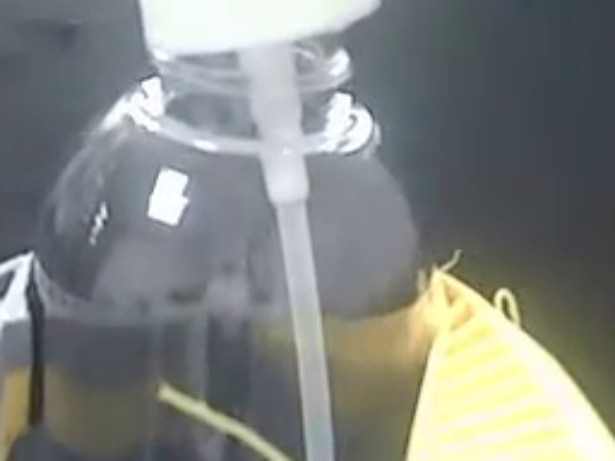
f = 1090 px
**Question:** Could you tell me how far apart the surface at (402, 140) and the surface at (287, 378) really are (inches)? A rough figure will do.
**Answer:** roughly 9 in

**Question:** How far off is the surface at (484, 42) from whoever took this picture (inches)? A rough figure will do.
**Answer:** roughly 15 in

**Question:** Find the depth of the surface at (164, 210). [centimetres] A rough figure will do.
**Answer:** roughly 10 cm

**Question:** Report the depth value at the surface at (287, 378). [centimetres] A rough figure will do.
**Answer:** roughly 10 cm

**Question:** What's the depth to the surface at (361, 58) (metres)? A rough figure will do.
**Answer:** roughly 0.37 m

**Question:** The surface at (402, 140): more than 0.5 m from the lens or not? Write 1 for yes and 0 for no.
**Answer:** 0

